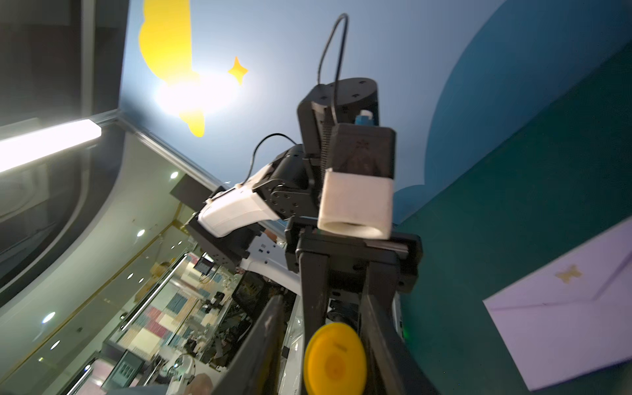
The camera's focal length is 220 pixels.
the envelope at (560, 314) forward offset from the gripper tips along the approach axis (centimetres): 11.4
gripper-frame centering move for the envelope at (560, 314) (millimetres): 290 to the right / 164 down
